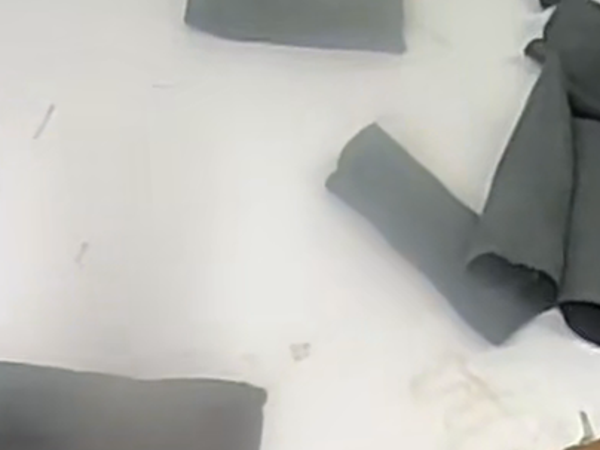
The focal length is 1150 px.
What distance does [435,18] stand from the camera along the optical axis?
565 millimetres

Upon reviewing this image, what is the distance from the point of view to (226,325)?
1.538ft

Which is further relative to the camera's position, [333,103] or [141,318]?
[333,103]

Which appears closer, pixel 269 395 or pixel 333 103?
pixel 269 395

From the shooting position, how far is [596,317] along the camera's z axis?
439mm

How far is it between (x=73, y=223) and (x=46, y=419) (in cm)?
10.0

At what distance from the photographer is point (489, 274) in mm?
445

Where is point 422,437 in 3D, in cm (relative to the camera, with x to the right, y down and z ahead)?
(4.7, 8.1, 43.4)

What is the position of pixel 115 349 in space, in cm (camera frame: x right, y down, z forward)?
(-7.4, 5.0, 46.1)

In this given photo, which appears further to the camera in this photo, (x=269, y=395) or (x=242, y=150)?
(x=242, y=150)

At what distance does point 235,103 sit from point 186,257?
83mm

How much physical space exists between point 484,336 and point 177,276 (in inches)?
5.14

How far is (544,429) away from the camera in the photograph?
1.428ft

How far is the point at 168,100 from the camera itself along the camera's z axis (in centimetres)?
53.4

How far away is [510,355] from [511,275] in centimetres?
3.4

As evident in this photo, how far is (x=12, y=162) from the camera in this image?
51.5 centimetres

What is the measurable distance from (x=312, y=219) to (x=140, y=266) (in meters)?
0.076

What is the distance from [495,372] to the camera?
1.477 feet

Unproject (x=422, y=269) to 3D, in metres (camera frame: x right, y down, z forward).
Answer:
(0.050, 0.018, 0.470)

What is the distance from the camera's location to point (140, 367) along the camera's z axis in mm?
455

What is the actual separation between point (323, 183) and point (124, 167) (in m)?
0.089
